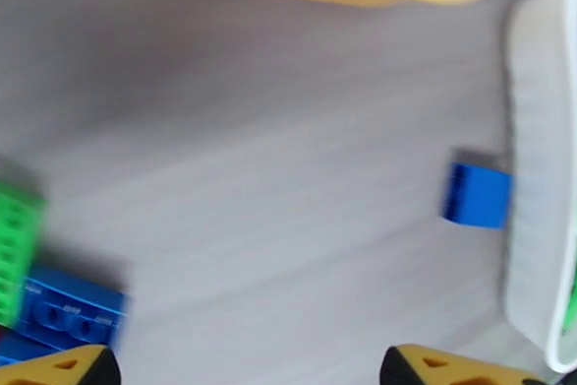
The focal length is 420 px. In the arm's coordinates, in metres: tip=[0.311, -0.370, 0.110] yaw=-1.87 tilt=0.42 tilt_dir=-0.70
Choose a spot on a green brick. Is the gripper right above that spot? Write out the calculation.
Green brick: pixel (1, 251)
Where the gripper would land: (200, 265)
Gap right in the image ≈ -0.089 m
Gap up in the image ≈ 0.010 m
Image right, in the arm's axes = (cos(yaw), sin(yaw)) = (cos(-1.87), sin(-1.87)) = (-0.295, -0.956)
Image up, in the arm's axes = (-sin(yaw), cos(yaw)) = (0.956, -0.295)
Move = gap right · image right + gap up · image up = -0.089 · (-0.295, -0.956) + 0.010 · (0.956, -0.295) = (0.036, 0.082) m
Target = tip + move = (0.311, -0.370) + (0.036, 0.082) = (0.347, -0.288) m
Distance to move = √(0.036² + 0.082²) = 0.090 m
Lined up (within 0.02 m)? 0.090 ≥ 0.02, so no
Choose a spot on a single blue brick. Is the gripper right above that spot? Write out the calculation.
Single blue brick: pixel (478, 195)
Where the gripper would land: (200, 265)
Gap right in the image ≈ 0.144 m
Gap up in the image ≈ 0.031 m
Image right, in the arm's axes = (cos(yaw), sin(yaw)) = (cos(-1.87), sin(-1.87)) = (-0.295, -0.956)
Image up, in the arm's axes = (-sin(yaw), cos(yaw)) = (0.956, -0.295)
Move = gap right · image right + gap up · image up = 0.144 · (-0.295, -0.956) + 0.031 · (0.956, -0.295) = (-0.013, -0.147) m
Target = tip + move = (0.311, -0.370) + (-0.013, -0.147) = (0.298, -0.517) m
Distance to move = √((-0.013)² + (-0.147)²) = 0.148 m
Lined up (within 0.02 m)? 0.148 ≥ 0.02, so no
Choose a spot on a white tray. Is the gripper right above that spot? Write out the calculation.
White tray: pixel (534, 180)
Where the gripper would land: (200, 265)
Gap right in the image ≈ 0.175 m
Gap up in the image ≈ 0.040 m
Image right, in the arm's axes = (cos(yaw), sin(yaw)) = (cos(-1.87), sin(-1.87)) = (-0.295, -0.956)
Image up, in the arm's axes = (-sin(yaw), cos(yaw)) = (0.956, -0.295)
Move = gap right · image right + gap up · image up = 0.175 · (-0.295, -0.956) + 0.040 · (0.956, -0.295) = (-0.013, -0.179) m
Target = tip + move = (0.311, -0.370) + (-0.013, -0.179) = (0.298, -0.549) m
Distance to move = √((-0.013)² + (-0.179)²) = 0.179 m
Lined up (within 0.02 m)? 0.179 ≥ 0.02, so no
